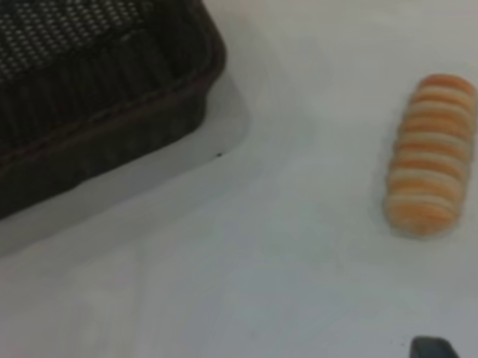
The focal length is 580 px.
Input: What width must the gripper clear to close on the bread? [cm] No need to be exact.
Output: Approx. 6 cm
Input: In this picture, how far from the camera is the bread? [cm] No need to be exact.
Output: Approx. 46 cm
